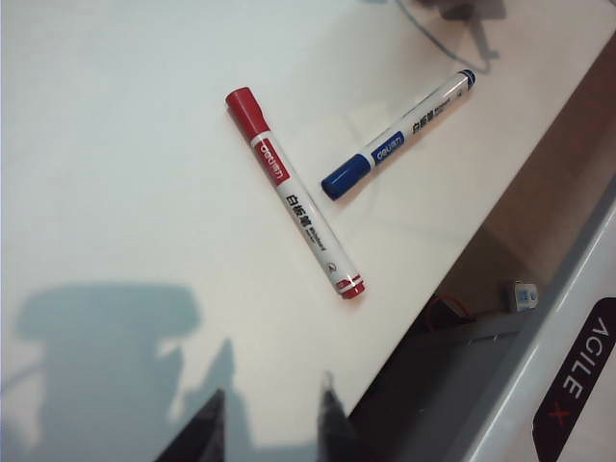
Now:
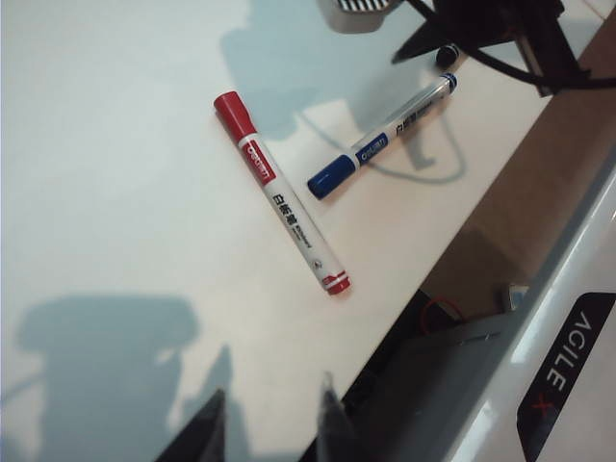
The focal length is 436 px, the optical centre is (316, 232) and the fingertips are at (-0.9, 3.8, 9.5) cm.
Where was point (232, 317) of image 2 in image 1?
[238, 314]
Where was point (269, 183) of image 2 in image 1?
[283, 183]
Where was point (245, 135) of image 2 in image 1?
[258, 133]
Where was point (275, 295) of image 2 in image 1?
[286, 296]
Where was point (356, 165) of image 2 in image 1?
[372, 164]
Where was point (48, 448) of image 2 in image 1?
[47, 440]
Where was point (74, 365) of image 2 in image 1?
[74, 355]
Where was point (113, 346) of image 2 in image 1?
[113, 336]
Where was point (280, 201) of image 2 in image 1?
[294, 202]
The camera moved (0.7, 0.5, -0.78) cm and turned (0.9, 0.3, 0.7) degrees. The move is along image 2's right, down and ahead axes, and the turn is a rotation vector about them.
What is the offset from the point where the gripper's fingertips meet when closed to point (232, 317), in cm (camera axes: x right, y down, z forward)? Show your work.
In image 1: (238, 314)
Lens distortion: small
Corrected for the turn = (238, 314) rotated by (-0.9, -0.3, -0.7) degrees = (236, 322)
Parallax in y = 322 - 317 = 5 px, too small to triangulate
Depth ≈ 25.4 cm
Right of the camera = (x - centre x) × depth / focal length = (232 - 316) × 25.4 / 436 = -4.9 cm
Down from the camera = (y - centre y) × depth / focal length = (317 - 232) × 25.4 / 436 = 5.0 cm
Offset = (right, down, depth) - fingertips = (-4.9, 5.0, 25.4) - (-0.9, 3.8, 9.5) = (-4.0, 1.2, 15.9) cm
Between the fingers? no
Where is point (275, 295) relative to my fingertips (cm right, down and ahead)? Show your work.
In image 1: (286, 296)
Lens distortion: small
Corrected for the turn = (286, 296) rotated by (-0.9, -0.3, -0.7) degrees = (284, 303)
Parallax in x = 284 - 275 = 9 px, too small to triangulate
Depth ≈ 26.4 cm
Right of the camera = (x - centre x) × depth / focal length = (275 - 316) × 26.4 / 436 = -2.5 cm
Down from the camera = (y - centre y) × depth / focal length = (295 - 232) × 26.4 / 436 = 3.8 cm
Offset = (right, down, depth) - fingertips = (-2.5, 3.8, 26.4) - (-0.9, 3.8, 9.5) = (-1.6, 0.0, 16.9) cm
Between the fingers? no
